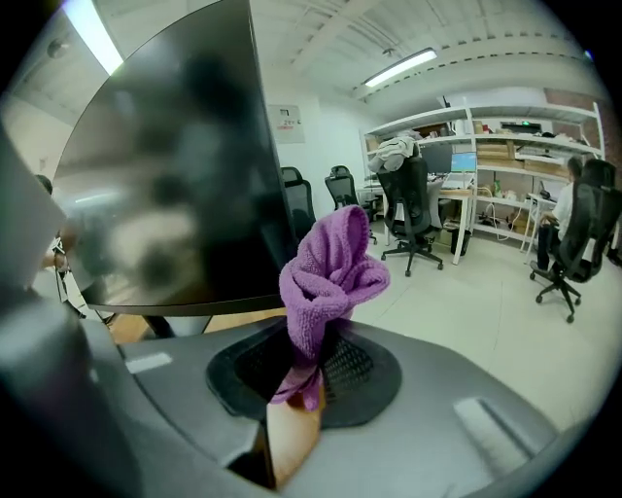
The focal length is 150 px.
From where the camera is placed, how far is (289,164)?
1.699m

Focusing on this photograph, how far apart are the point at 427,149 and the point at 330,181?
1.320 metres

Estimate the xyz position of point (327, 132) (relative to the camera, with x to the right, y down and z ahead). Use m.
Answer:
(0.225, -1.652, 1.827)

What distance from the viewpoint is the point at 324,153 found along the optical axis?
1.907 m

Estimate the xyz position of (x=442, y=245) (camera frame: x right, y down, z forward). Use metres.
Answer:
(1.574, 0.002, 1.411)

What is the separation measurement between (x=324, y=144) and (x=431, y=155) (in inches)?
56.68

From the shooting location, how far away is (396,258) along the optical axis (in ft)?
4.785

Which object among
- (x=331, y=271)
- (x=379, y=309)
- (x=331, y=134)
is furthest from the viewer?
(x=331, y=134)

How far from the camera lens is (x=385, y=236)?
6.498ft

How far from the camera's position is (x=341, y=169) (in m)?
1.606

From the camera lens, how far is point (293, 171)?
1124mm

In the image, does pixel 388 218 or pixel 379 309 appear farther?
pixel 388 218

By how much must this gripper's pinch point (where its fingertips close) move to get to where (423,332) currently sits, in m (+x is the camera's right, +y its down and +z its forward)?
(0.706, 0.491, 0.597)

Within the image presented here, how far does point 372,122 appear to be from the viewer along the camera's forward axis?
2.370 m

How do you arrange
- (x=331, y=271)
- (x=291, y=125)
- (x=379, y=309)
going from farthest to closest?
(x=291, y=125)
(x=379, y=309)
(x=331, y=271)

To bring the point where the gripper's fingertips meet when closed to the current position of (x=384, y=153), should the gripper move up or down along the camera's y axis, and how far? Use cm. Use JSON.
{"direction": "up", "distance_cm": 75.3}

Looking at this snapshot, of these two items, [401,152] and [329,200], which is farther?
[329,200]

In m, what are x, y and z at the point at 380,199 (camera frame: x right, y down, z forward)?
(1.244, -0.825, 2.438)

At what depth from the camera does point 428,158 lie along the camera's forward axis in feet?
4.529

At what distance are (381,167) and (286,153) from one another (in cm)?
119.2

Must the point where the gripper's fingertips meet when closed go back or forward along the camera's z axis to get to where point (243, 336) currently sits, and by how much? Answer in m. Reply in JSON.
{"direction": "back", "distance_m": 0.040}

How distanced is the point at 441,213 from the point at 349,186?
39.31 inches

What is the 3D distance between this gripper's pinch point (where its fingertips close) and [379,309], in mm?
1082

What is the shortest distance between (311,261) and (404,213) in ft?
4.151

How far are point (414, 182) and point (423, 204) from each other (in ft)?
0.611

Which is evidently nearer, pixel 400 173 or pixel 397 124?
pixel 400 173

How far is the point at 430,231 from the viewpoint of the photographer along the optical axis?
102.9cm
